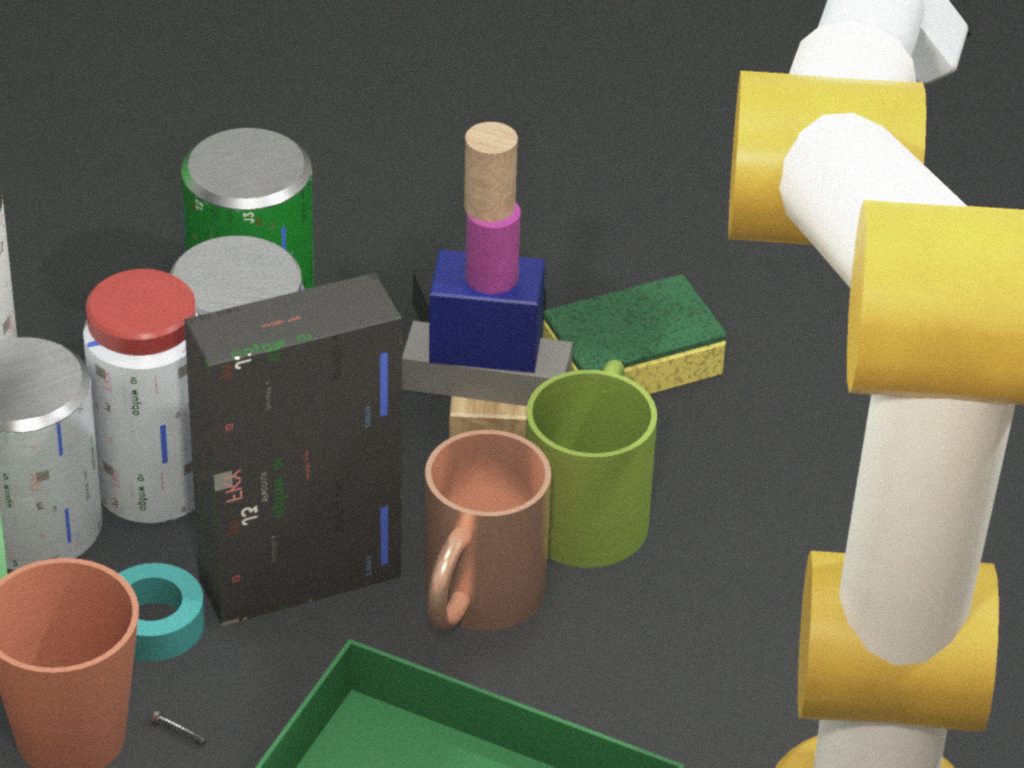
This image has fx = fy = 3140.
the box at (296, 446) depth beyond the spot at pixel (886, 484): 0.26 meters
depth of the cylinder at (490, 171): 1.67 meters
real distance the spot at pixel (922, 621) to the cylinder at (490, 171): 0.40 meters
